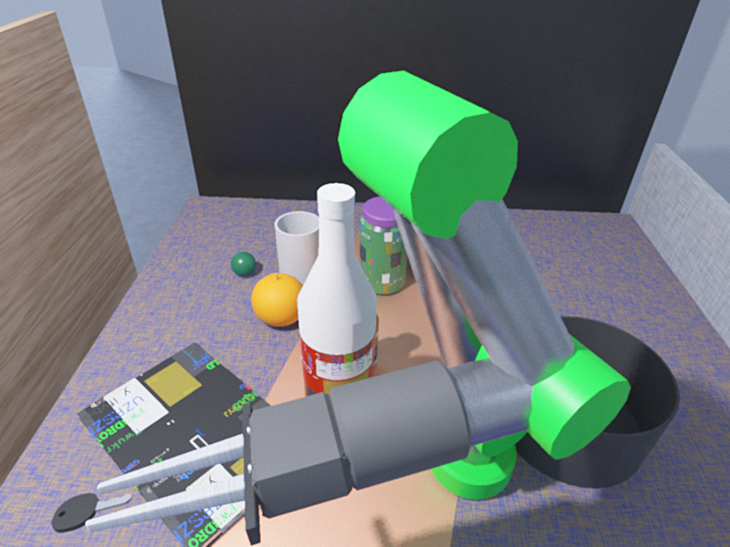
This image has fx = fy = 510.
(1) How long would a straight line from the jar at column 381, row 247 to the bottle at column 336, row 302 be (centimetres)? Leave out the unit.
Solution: 28.5
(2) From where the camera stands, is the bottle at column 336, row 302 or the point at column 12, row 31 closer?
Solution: bottle at column 336, row 302
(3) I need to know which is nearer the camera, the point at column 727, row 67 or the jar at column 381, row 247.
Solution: jar at column 381, row 247
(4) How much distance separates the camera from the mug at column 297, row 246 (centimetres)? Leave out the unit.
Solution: 75.4
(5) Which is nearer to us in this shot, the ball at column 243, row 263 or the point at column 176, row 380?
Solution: point at column 176, row 380
